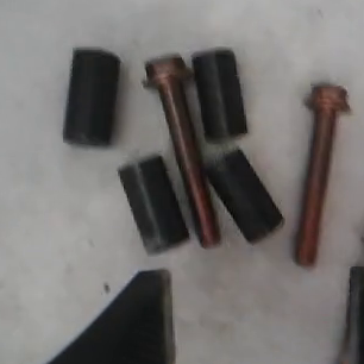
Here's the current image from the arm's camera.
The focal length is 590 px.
A grasp on the black sleeves at (94,98) requires a jaw opening of about 0.7 inches.
Measured end to end, the black sleeves at (94,98) is approximately 1.4 inches.
Looking through the camera, the black sleeves at (94,98) is about 8.4 inches away.
